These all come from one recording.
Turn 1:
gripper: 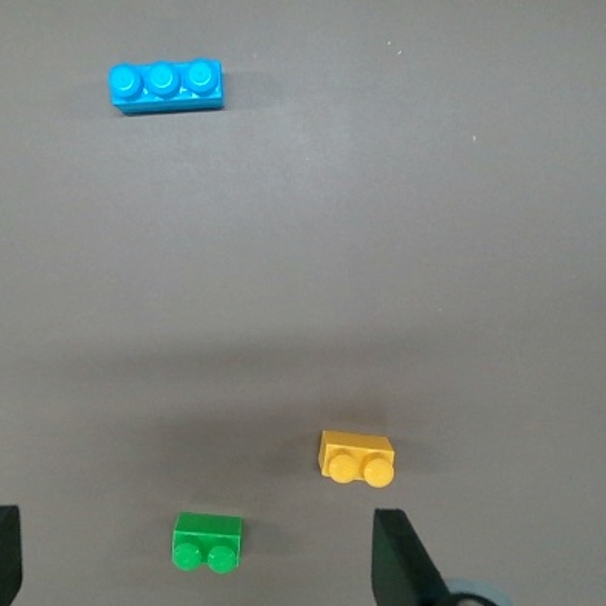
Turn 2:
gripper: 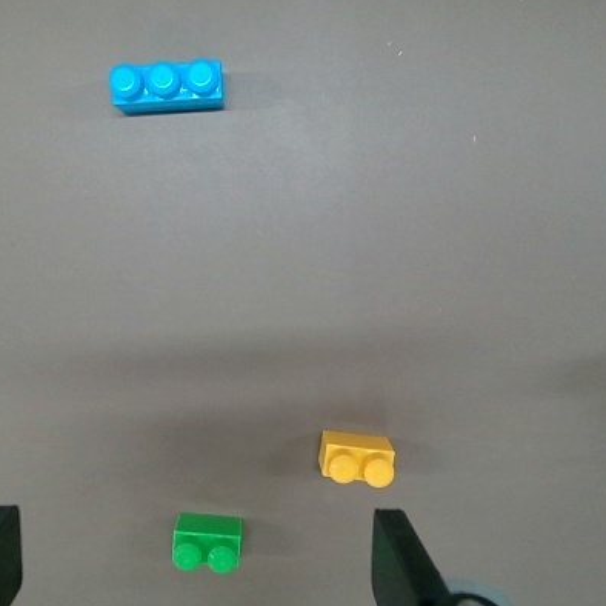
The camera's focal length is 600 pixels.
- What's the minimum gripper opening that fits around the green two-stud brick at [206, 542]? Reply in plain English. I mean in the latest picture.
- Maybe 6.4 cm.
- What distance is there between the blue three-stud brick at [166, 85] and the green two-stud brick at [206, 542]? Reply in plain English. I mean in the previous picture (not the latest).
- Straight line: 40.5 cm.
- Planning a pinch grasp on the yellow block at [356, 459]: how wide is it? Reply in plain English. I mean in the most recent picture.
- It's about 4.4 cm across.
